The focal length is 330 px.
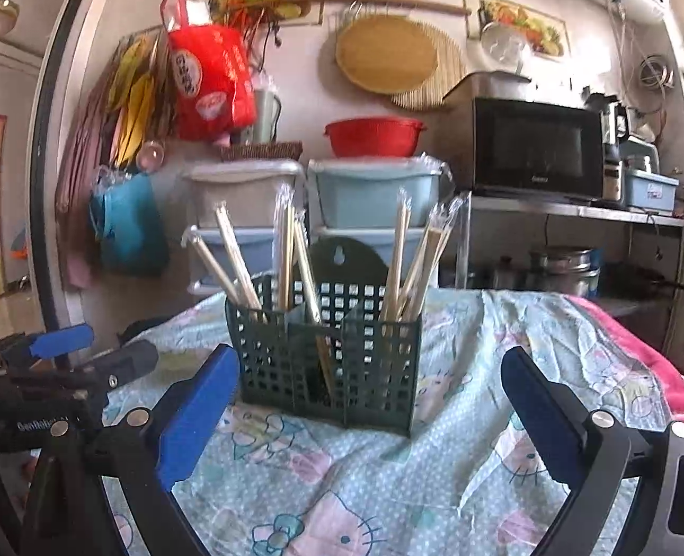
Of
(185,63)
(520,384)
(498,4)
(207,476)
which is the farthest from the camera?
(498,4)

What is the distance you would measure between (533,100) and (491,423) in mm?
924

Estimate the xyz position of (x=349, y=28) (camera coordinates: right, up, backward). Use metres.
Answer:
(0.006, 0.927, -0.957)

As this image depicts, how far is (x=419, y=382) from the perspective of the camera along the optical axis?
1.117ft

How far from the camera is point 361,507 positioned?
0.181 meters

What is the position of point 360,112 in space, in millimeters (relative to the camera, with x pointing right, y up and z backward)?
(58, 591, -1061)

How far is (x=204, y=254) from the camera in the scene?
253mm

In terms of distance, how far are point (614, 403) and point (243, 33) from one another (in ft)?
4.779

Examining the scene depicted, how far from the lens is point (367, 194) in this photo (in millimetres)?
786

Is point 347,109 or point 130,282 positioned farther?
point 130,282

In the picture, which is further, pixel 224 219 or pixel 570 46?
pixel 570 46

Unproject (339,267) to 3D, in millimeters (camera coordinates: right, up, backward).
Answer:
(-3, 10, -324)

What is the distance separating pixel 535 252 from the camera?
0.947 meters

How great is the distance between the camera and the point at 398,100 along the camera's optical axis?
1033 millimetres

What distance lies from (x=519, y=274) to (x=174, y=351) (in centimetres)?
107.7

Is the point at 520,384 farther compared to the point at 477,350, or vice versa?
the point at 477,350

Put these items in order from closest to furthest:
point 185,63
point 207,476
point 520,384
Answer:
point 520,384, point 207,476, point 185,63

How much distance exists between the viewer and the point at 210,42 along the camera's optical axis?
0.758 metres

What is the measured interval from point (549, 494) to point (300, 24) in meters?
1.429

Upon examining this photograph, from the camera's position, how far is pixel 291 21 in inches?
38.02

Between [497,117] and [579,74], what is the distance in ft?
3.074

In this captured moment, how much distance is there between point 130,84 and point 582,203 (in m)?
1.667

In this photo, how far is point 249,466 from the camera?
0.722 ft
